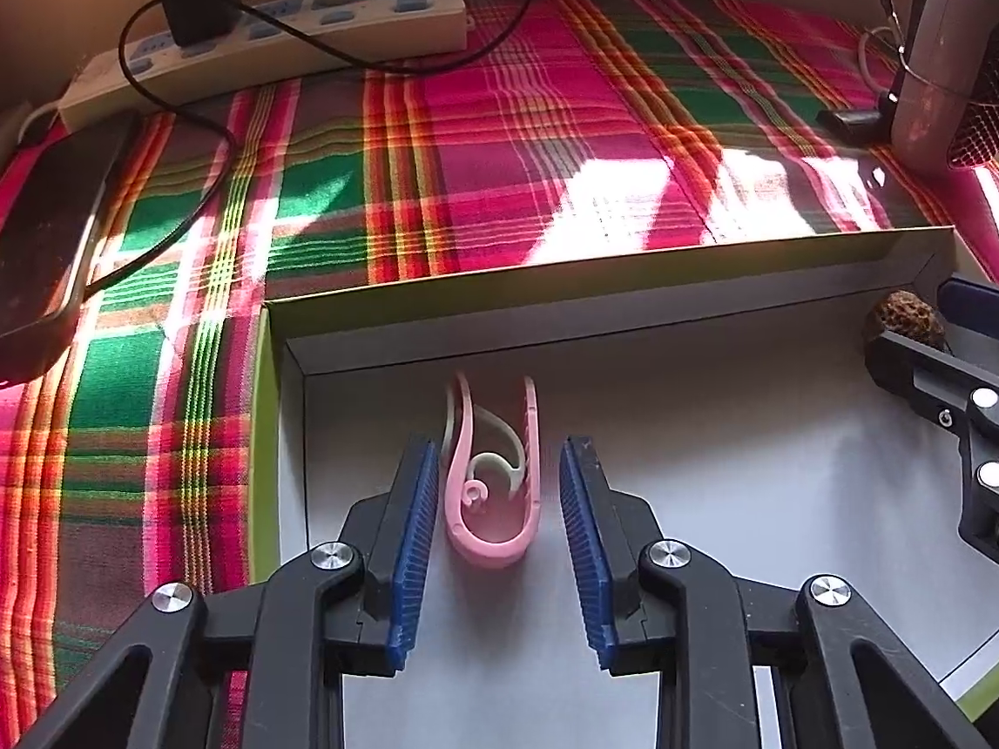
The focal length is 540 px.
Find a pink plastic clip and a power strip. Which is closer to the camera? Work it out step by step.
Pink plastic clip: at (489, 523), depth ≈ 11.4 cm
Power strip: at (416, 16), depth ≈ 25.1 cm
Compare the depths: 11.4 < 25.1
Closer to the camera: pink plastic clip
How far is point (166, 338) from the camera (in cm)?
15.8
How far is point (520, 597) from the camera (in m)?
0.116
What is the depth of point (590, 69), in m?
0.264
